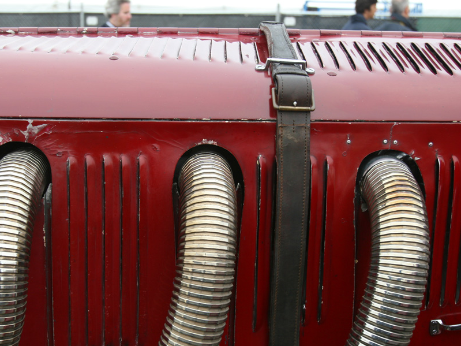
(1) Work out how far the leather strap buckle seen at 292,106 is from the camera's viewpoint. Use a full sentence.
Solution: The leather strap buckle seen at 292,106 sits 39.7 inches from the camera.
